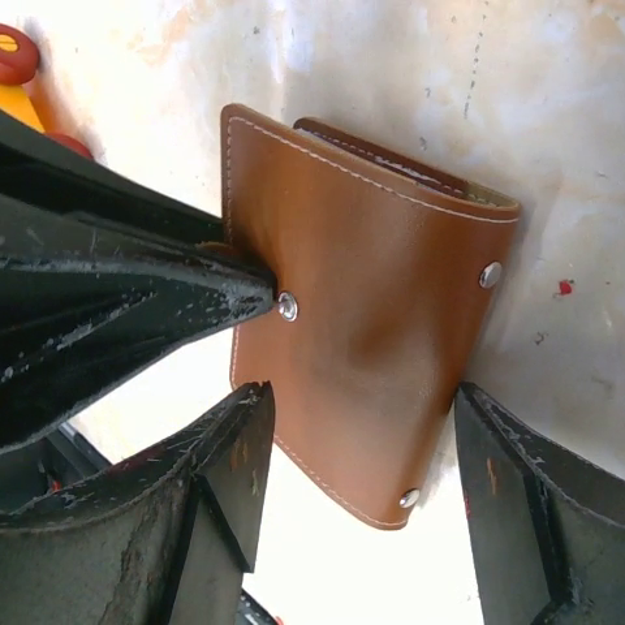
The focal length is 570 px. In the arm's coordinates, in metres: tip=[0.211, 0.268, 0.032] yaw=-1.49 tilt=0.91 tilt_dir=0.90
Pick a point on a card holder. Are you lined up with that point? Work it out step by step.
Card holder: at (380, 237)
Going straight down, the gripper lands at: (369, 389)
Gap right in the image ≈ 0.008 m
Gap up in the image ≈ 0.042 m
Image right, in the arm's axes = (cos(yaw), sin(yaw)) = (cos(-1.49), sin(-1.49)) = (0.081, -0.997)
Image up, in the arm's axes = (-sin(yaw), cos(yaw)) = (0.997, 0.081)
Move = gap right * image right + gap up * image up = 0.008 * (0.081, -0.997) + 0.042 * (0.997, 0.081) = (0.043, -0.005) m
Target = tip + move = (0.211, 0.268) + (0.043, -0.005) = (0.254, 0.263) m
Length of the move = sqrt(0.043^2 + (-0.005)^2) = 0.043 m
Lined up (within 0.02 m)? 0.043 >= 0.02, so no
